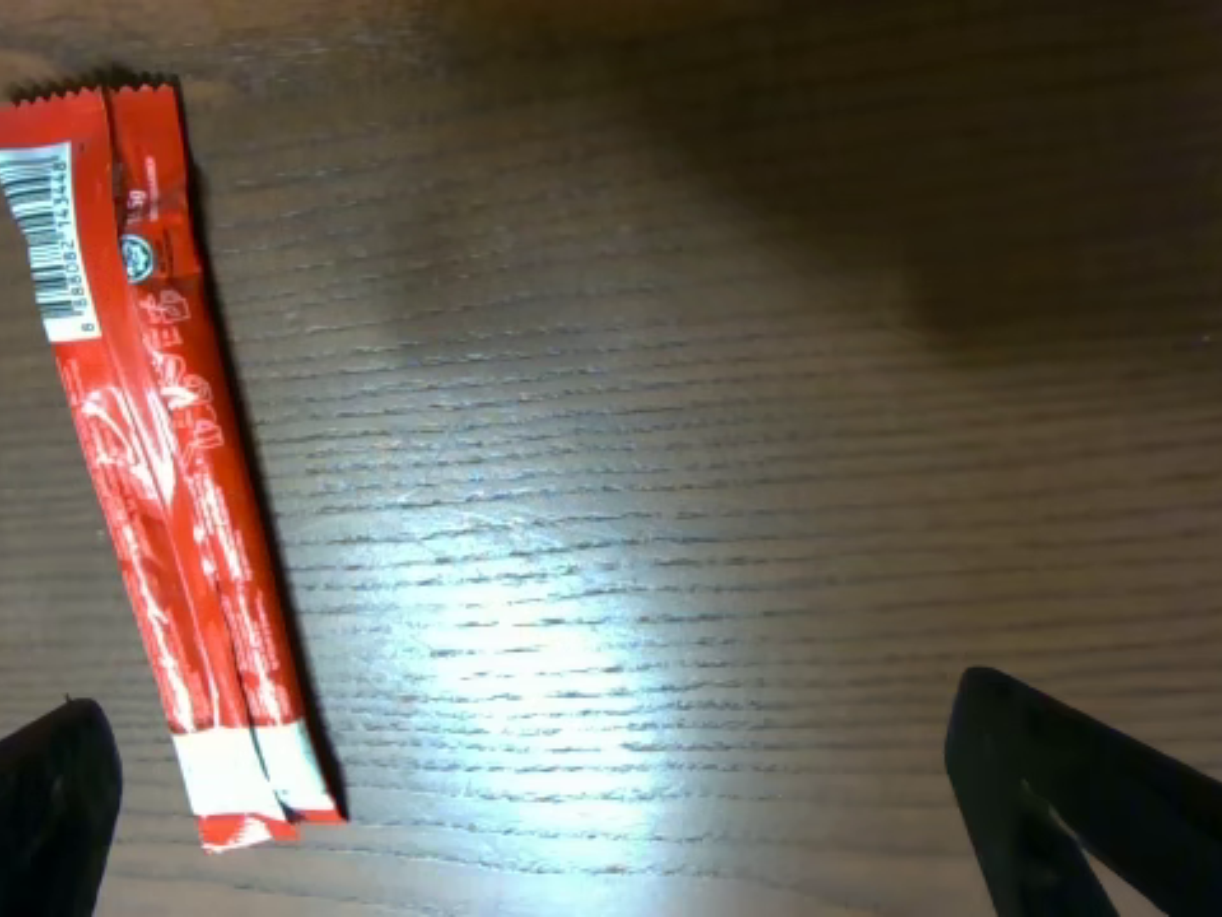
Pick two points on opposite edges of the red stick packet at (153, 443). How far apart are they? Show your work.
Real size ≈ 15.3 cm
Edge pixels: (74, 95), (246, 845)
Size in pixels = √((246 − 74)² + (845 − 95)²) = 769 px
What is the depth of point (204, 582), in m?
0.159
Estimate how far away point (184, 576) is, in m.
0.158
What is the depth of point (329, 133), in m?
0.139
